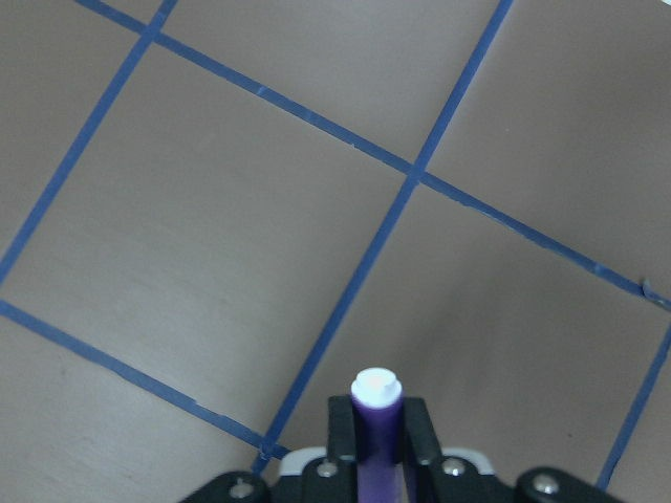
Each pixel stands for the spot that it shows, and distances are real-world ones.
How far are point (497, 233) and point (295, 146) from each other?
17.5 cm

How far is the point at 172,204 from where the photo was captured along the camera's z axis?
0.375 metres

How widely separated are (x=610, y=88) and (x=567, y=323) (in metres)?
0.200

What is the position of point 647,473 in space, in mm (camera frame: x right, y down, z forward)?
(241, 172, 377)

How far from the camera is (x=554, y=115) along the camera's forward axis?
40.0cm

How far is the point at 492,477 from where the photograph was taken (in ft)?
0.357

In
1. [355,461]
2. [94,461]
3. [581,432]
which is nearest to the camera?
[355,461]

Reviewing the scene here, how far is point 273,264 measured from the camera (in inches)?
14.78

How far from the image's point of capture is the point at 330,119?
38.9 centimetres

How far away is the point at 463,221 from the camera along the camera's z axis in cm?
38.8

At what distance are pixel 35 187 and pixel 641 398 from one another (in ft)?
1.637

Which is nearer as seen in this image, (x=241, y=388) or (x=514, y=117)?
(x=241, y=388)

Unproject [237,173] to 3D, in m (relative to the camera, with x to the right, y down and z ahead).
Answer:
(-0.079, -0.063, 0.380)

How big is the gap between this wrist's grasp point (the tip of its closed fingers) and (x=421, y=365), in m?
0.223

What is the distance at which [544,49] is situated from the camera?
405 mm

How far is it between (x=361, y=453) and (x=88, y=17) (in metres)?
0.407

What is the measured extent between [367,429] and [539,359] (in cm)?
28.4

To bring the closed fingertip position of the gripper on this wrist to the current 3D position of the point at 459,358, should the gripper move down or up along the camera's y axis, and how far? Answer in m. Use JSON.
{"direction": "down", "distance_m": 0.024}

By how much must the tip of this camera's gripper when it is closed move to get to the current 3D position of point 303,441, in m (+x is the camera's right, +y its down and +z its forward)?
(-0.039, 0.084, 0.204)

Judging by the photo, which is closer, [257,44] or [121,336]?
[121,336]

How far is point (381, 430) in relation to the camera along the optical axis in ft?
0.460

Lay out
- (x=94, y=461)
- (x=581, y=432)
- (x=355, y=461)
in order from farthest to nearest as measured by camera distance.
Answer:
(x=581, y=432)
(x=94, y=461)
(x=355, y=461)

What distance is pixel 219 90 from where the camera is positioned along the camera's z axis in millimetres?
386

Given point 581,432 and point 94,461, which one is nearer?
point 94,461

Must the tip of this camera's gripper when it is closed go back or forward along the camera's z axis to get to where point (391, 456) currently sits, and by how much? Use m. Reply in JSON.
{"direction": "back", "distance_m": 0.037}

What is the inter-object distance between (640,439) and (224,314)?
338 mm

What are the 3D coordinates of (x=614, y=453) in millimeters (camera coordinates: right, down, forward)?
(215, 156, 377)
